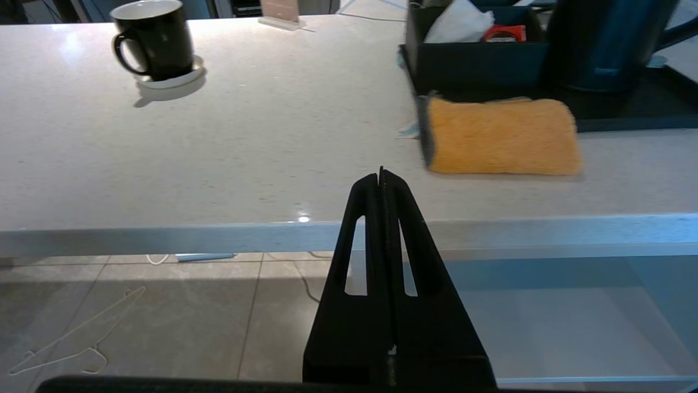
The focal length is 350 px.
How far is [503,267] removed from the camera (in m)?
0.707

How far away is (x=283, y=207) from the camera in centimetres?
31.8

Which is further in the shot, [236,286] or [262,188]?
[236,286]

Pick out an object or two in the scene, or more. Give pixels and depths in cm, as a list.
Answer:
- cup [155, 40]: 46.1 cm
- kettle [600, 43]: 41.8 cm

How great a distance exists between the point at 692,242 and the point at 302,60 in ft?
1.741

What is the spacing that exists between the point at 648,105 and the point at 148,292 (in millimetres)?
1421

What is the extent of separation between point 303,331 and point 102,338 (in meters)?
0.648

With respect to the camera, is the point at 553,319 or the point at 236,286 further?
the point at 236,286

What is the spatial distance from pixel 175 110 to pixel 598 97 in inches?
21.65

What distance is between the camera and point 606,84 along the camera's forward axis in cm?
44.3

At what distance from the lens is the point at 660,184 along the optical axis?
0.328 meters

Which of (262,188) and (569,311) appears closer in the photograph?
(262,188)

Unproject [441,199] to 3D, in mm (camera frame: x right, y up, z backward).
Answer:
(84, 0, -322)

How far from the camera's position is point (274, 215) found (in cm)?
31.2

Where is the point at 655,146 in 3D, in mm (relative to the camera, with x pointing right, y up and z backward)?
(332, 58, -373)

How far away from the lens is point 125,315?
1170 millimetres

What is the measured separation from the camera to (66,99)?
1.611 feet

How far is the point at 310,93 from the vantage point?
18.82 inches
